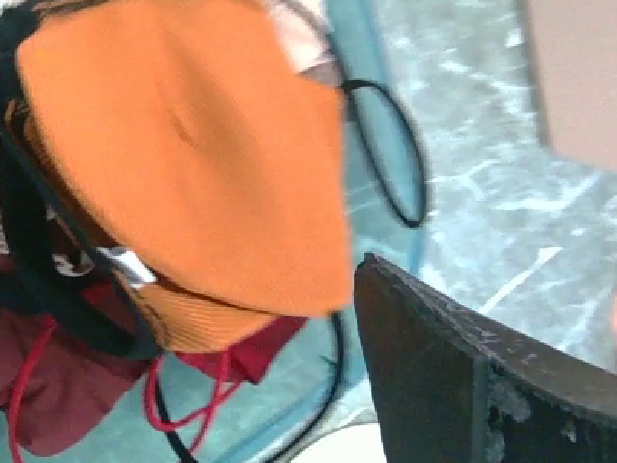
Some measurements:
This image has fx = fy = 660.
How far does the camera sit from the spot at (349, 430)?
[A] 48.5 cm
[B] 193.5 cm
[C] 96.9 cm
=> A
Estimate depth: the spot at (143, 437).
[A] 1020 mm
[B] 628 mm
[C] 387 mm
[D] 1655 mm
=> C
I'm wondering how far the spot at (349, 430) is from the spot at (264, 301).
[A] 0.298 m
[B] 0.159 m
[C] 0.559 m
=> A
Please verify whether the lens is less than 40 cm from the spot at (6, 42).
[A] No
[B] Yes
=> B
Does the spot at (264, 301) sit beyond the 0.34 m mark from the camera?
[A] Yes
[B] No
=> B
